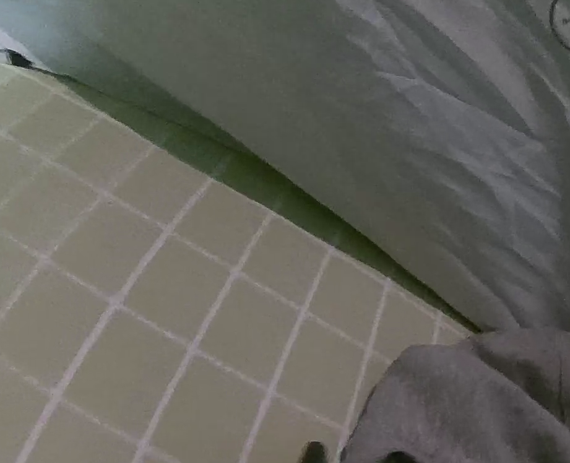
[request] Less than 40cm between the lens and the spot at (x=481, y=455)?
[reply] yep
[request] which is nearer, the spot at (x=475, y=444) or the spot at (x=346, y=41)
[reply] the spot at (x=475, y=444)
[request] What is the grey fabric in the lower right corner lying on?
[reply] the tan surface with pale lines
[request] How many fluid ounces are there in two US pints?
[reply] There are 32 US fluid ounces in two US pints.
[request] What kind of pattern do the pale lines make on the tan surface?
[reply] a grid of squares
[request] Tell me how much more distant the spot at (x=434, y=166) is than the spot at (x=520, y=92).
[reply] ~4cm
[request] Estimate the distance between the camera and the spot seen at (x=356, y=80).
[reply] ~21cm
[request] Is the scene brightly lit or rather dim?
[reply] rather dim
